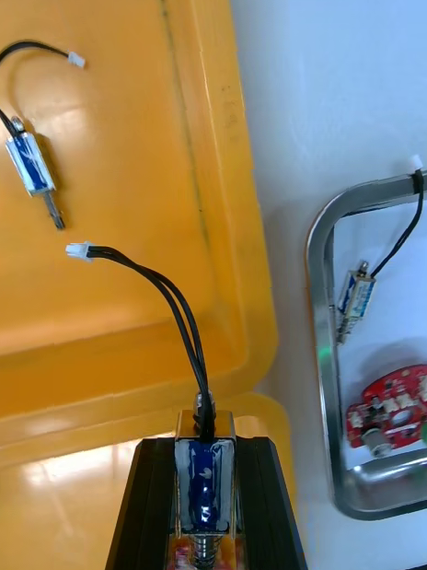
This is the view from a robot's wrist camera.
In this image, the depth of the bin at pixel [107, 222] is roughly 0.216 metres.
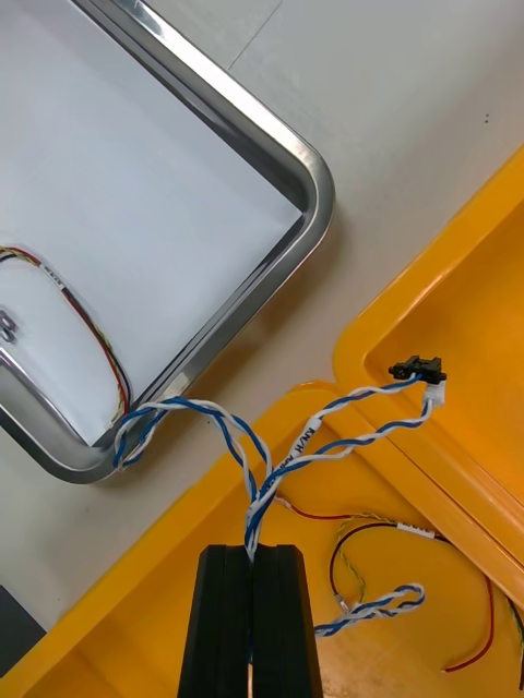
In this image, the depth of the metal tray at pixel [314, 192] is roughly 0.239 metres.
